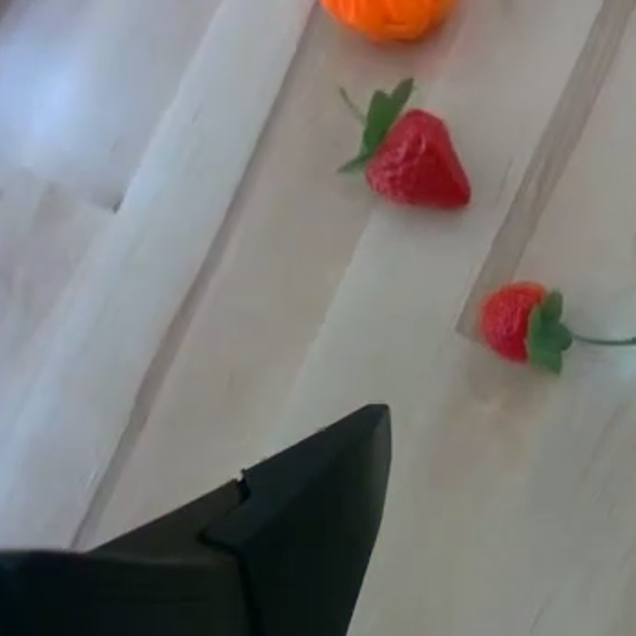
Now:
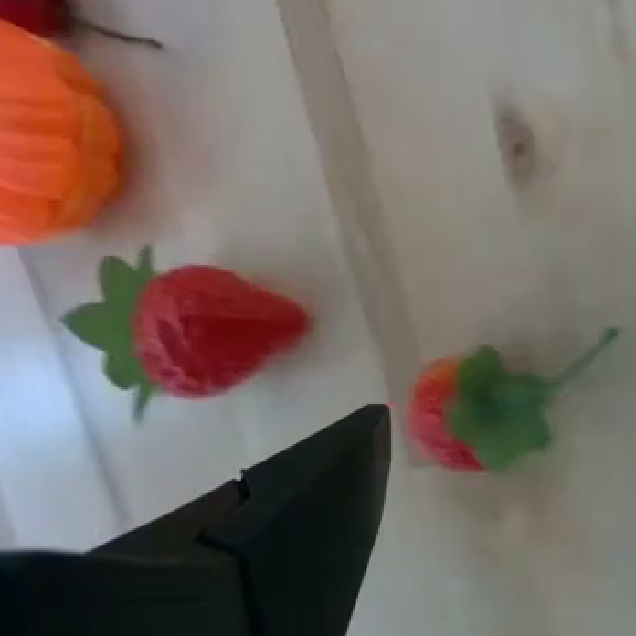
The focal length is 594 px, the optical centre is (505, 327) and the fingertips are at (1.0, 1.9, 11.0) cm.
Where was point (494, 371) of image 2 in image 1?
[558, 310]
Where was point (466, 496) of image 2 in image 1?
[473, 376]
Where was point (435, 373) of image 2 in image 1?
[531, 286]
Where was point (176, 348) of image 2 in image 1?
[409, 159]
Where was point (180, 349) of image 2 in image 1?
[410, 161]
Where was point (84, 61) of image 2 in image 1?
out of view
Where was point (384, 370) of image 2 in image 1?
[484, 263]
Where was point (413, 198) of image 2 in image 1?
[582, 188]
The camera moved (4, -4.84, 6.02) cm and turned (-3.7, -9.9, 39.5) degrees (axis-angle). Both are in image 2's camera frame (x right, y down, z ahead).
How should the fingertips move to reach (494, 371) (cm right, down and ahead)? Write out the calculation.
Match in image 1: (558, 310)
Lens distortion: small
Corrected for the turn = (558, 310) rotated by (3.7, 9.9, -39.5) degrees = (620, 208)
Parallax in y = 208 - 371 = -163 px
Pixels from centre = 208 - 327 = -119 px
Depth = (focal length * move down - pixels from centre * move ahead) / parallax = (594 * (-4.84) - (-119) * 6.02) / (-163) = (-2874.96 - (-716.38)) / (-163) = -2158.58 / (-163) = 13.2 cm
Right of the camera = (x - centre x) * depth / focal length = (494 - 505) * 13.2 / 594 = -0.2 cm
Down from the camera = (y - centre y) * depth / focal length = (371 - 327) * 13.2 / 594 = 1.0 cm
From the fingertips = (right, down, depth) - fingertips = (-0.2, 1.0, 13.2) - (1.0, 1.9, 11.0) = (-1.2, -0.9, 2.2) cm
Between the fingers? no
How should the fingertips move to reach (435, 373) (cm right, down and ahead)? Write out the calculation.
Match in image 1: (531, 286)
Lens distortion: small
Corrected for the turn = (531, 286) rotated by (3.7, 9.9, -39.5) degrees = (582, 207)
Parallax in y = 207 - 373 = -166 px
Pixels from centre = 207 - 327 = -120 px
Depth = (focal length * move down - pixels from centre * move ahead) / parallax = (594 * (-4.84) - (-120) * 6.02) / (-166) = (-2874.96 - (-722.4)) / (-166) = -2152.56 / (-166) = 13.0 cm
Right of the camera = (x - centre x) * depth / focal length = (435 - 505) * 13.0 / 594 = -1.5 cm
Down from the camera = (y - centre y) * depth / focal length = (373 - 327) * 13.0 / 594 = 1.0 cm
From the fingertips = (right, down, depth) - fingertips = (-1.5, 1.0, 13.0) - (1.0, 1.9, 11.0) = (-2.5, -0.9, 2.0) cm
Between the fingers? no
